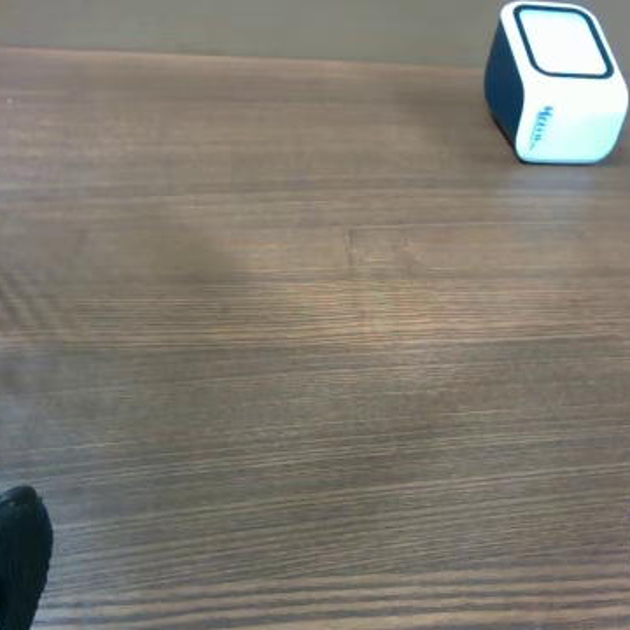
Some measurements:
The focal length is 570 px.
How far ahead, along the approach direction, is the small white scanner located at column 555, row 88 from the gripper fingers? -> 392 millimeters from the fingertips.
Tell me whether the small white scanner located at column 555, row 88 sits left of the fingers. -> Nope.
